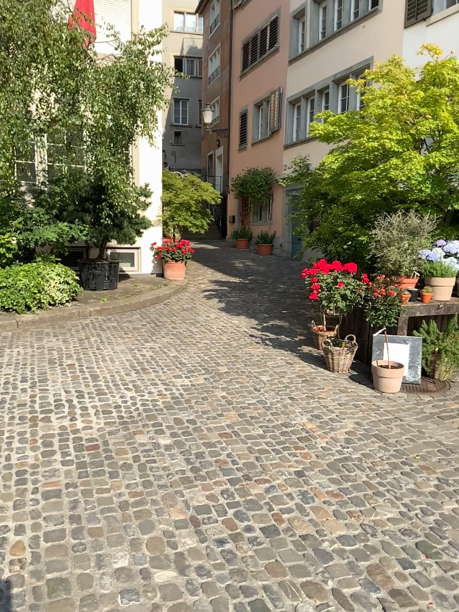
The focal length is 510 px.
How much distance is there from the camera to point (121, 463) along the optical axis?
10.0 ft

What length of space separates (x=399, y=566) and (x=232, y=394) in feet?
7.36

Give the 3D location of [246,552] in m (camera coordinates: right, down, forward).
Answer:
(0.07, 1.13, 2.31)

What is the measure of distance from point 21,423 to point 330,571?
2352mm

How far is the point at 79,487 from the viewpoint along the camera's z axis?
2.77 metres

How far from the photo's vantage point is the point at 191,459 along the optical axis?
124 inches

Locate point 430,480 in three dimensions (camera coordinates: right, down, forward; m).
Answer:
(1.20, 1.06, 3.06)

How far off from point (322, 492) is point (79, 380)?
2.52m

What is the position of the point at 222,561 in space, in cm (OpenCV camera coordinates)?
(-4, 113, 224)

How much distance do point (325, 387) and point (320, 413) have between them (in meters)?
0.70

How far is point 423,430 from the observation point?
376 centimetres

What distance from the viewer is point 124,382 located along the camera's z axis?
450 centimetres

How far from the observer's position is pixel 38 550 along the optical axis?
89.1 inches

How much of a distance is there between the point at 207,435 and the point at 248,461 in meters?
0.45

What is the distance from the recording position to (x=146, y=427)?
3578 millimetres

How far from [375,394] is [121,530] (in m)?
2.77

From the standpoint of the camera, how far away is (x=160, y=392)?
4.32 metres

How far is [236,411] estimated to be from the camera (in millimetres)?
3977
